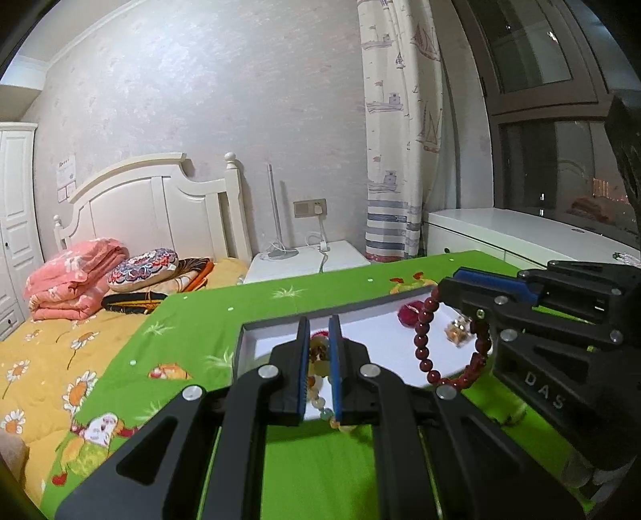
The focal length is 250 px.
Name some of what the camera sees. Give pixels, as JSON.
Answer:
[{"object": "pale multicolored bead bracelet", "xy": [316, 384]}]

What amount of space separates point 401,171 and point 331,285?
0.708 metres

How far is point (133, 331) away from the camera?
0.643 m

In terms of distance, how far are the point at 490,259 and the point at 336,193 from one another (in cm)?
92.3

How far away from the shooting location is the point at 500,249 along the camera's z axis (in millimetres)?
487

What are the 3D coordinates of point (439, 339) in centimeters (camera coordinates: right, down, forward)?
(14.9, 9.5, 27.1)

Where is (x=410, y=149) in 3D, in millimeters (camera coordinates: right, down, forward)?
(305, -383, 734)

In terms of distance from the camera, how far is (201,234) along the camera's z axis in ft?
3.971

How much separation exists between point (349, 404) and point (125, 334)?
0.892 metres

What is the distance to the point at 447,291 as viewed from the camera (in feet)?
0.416

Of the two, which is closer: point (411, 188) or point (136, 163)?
point (411, 188)

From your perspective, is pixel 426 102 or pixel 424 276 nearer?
pixel 424 276

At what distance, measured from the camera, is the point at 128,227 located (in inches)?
44.05

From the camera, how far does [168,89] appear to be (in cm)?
94.4

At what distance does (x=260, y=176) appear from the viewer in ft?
3.923

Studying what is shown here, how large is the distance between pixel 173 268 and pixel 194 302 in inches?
22.00

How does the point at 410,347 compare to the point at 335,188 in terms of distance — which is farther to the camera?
the point at 335,188

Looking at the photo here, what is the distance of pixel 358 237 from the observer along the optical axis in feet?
4.493
